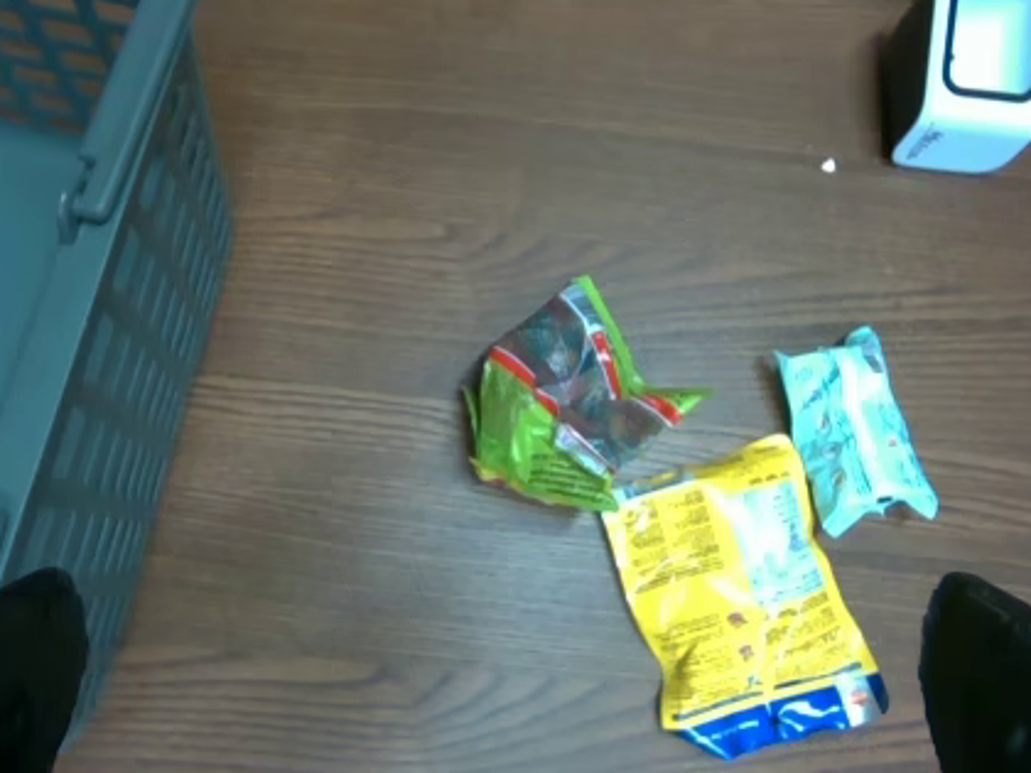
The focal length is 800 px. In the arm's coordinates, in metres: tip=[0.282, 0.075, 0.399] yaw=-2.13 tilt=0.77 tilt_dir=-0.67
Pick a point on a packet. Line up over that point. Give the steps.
Packet: pixel (747, 626)
Where the gripper would land: (417, 589)
Offset right in the image ≈ 0.198 m
Offset up in the image ≈ -0.020 m
Image right, in the arm's axes = (cos(yaw), sin(yaw)) = (cos(-2.13), sin(-2.13)) = (-0.531, -0.848)
Image up, in the arm's axes = (-sin(yaw), cos(yaw)) = (0.848, -0.531)
Move = offset right × image right + offset up × image up = 0.198 × (-0.531, -0.848) + (-0.020) × (0.848, -0.531) = (-0.122, -0.157) m
Goal = tip + move = (0.282, 0.075) + (-0.122, -0.157) = (0.160, -0.082) m
Distance to move = √((-0.122)² + (-0.157)²) = 0.199 m
Lined up to begin with (within 0.02 m)? 0.199 ≥ 0.02, so no
